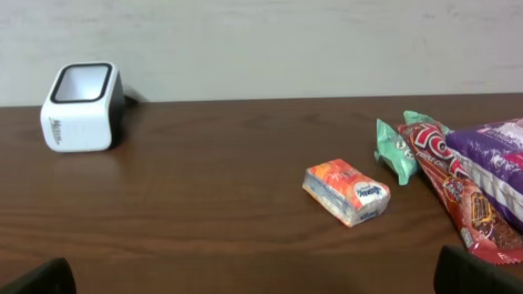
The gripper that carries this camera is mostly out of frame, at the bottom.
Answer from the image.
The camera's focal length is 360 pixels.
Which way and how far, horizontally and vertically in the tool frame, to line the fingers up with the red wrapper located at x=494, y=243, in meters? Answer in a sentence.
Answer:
It's 0.214 m right and 0.127 m down in the gripper's frame.
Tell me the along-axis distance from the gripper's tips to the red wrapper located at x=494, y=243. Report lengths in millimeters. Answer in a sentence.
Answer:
The forward distance from the fingertips along the gripper's axis to the red wrapper located at x=494, y=243 is 178 mm.
